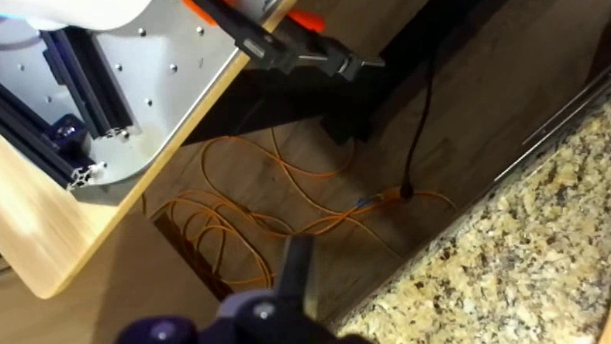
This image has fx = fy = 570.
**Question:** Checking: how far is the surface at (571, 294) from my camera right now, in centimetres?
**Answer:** 41

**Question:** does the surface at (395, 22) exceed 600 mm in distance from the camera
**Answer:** yes

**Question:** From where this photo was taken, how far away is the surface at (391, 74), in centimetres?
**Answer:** 120

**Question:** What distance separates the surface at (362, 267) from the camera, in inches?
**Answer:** 58

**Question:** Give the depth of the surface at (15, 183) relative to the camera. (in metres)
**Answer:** 0.63

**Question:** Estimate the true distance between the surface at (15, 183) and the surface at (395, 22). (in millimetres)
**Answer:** 863

